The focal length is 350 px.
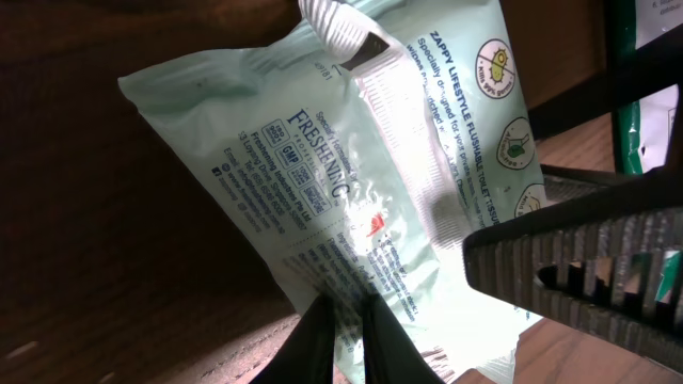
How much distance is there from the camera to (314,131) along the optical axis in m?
0.081

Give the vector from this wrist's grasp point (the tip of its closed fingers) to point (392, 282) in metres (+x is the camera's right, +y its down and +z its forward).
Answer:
(0.014, -0.009, 0.000)

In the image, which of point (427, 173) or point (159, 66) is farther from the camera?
point (427, 173)

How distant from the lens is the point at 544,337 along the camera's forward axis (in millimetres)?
163

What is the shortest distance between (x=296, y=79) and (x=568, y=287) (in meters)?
0.080

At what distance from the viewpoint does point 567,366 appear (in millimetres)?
176

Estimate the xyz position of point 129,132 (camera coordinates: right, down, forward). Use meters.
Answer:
(-0.048, -0.013, 0.076)

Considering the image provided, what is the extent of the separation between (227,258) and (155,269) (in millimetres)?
17

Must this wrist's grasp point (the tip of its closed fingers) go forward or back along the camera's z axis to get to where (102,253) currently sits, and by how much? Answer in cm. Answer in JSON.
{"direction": "back", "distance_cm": 1.8}

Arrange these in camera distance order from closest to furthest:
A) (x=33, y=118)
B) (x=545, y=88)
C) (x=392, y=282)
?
(x=33, y=118) < (x=392, y=282) < (x=545, y=88)

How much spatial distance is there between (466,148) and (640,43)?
0.106 meters

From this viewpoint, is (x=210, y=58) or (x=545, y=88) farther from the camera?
(x=545, y=88)

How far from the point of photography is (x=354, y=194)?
0.087 m

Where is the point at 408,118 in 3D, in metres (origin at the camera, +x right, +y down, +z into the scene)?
(0.016, -0.019, 0.090)

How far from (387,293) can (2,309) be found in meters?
0.086

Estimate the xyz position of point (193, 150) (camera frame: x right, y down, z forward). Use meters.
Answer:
(-0.034, -0.009, 0.077)

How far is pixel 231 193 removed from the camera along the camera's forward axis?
0.081m

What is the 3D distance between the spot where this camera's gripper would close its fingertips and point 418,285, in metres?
0.024

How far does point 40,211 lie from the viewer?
71mm

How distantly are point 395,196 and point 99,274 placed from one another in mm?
73

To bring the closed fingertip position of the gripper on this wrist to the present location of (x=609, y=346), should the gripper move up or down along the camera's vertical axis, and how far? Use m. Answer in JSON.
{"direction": "down", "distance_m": 0.053}

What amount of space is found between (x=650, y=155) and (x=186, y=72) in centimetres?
19.1

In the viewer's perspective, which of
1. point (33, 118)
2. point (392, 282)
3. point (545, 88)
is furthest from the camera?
point (545, 88)

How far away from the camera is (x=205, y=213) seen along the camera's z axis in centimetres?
8.7

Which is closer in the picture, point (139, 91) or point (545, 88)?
point (139, 91)

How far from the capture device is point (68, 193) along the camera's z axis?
73mm

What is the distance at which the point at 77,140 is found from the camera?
72mm
